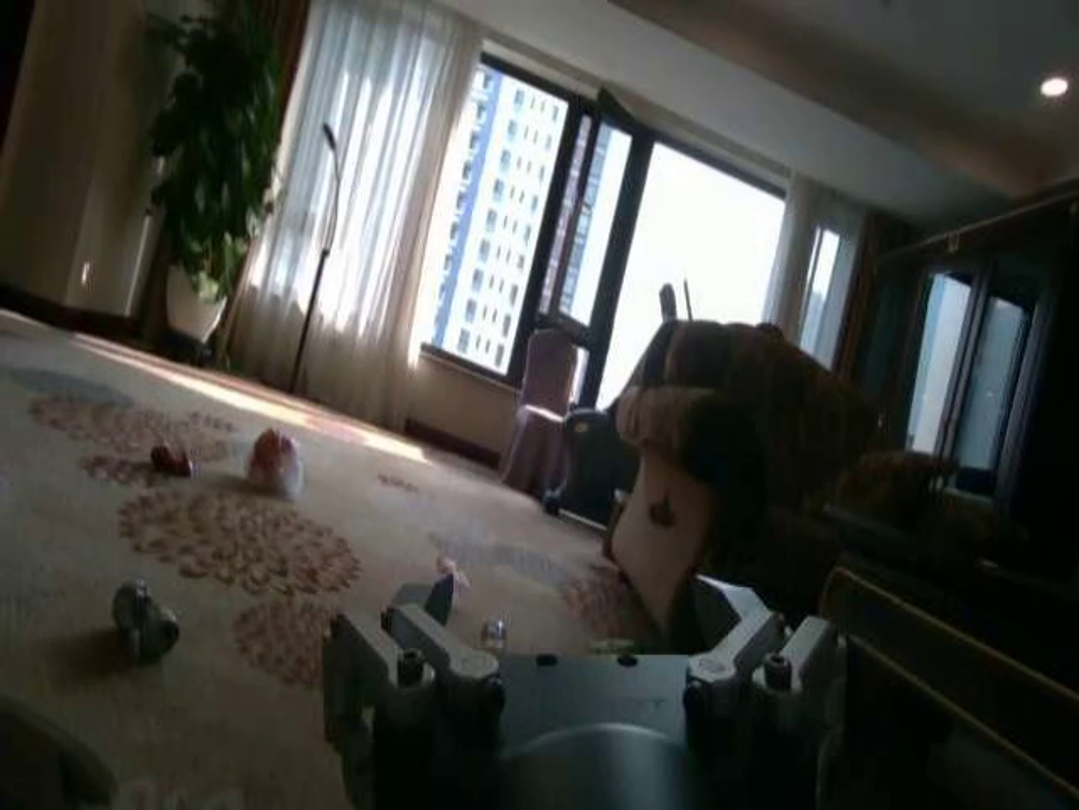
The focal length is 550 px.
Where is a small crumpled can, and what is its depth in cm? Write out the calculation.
Position in the image: (145, 618)
Opposite edges: (114, 593), (168, 650)
Apparent size = sqrt((168 - 114)^2 + (650 - 593)^2) = 79 px
Actual size: about 12.3 cm
Depth = focal length * actual size / apparent size = 550 * 12.3 / 79 = 85.6 cm
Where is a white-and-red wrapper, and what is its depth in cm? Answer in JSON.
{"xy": [272, 459], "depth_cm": 176.6}
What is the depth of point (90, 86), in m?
2.884
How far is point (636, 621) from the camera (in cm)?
194.8
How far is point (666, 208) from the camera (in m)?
4.419
